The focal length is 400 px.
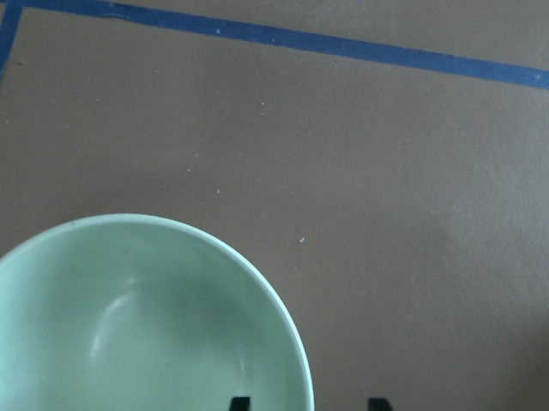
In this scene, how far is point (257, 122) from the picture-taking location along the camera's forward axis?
205 mm

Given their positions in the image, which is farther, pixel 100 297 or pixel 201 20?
pixel 201 20

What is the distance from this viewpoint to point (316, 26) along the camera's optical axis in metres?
0.21

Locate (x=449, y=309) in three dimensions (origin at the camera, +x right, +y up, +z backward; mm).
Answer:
(84, -51, -192)

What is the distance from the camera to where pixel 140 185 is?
0.661ft

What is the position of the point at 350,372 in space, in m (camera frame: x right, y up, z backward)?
(0.036, -0.081, -0.189)

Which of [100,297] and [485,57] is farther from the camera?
[485,57]

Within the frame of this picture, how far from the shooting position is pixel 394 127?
20.3 cm

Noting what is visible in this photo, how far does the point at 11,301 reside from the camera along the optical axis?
0.16m

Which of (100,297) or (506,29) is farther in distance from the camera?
(506,29)

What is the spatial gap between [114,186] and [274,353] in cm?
11.4

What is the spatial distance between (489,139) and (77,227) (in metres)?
0.20

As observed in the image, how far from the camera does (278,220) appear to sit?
198mm

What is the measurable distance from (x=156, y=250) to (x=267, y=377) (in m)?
0.07

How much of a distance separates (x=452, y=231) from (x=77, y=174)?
0.19m

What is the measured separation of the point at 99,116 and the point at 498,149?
0.21 metres

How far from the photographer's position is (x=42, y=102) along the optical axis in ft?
0.68

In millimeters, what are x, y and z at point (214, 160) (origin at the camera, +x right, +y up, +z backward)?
(-31, 22, -203)

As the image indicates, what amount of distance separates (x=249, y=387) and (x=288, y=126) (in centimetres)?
12.9

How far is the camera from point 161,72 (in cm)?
20.9

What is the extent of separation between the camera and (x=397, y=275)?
7.66 inches
